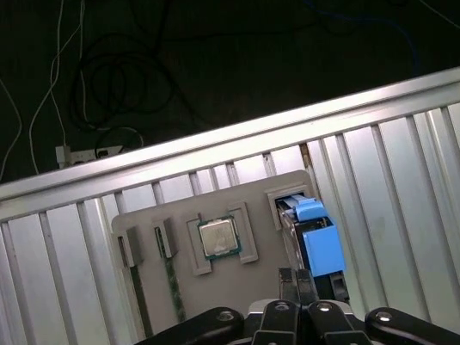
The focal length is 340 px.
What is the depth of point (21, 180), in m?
0.35
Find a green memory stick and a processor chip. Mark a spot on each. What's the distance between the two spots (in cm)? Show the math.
Green memory stick: at (174, 286), depth ≈ 32.5 cm
Processor chip: at (219, 238), depth ≈ 33.2 cm
Difference in the image plane ≈ 6.2 cm
Depth difference = 33.2 − 32.5 = 0.7 cm
Straight-line distance = √(difference in the image plane² + depth difference²) = √(6.2² + 0.7²) = 6.2 cm
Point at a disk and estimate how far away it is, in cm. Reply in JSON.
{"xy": [320, 249], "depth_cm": 19.7}
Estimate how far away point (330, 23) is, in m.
1.22
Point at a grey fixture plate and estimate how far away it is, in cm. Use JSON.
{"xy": [236, 296], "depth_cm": 34.0}
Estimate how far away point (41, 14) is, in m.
1.19
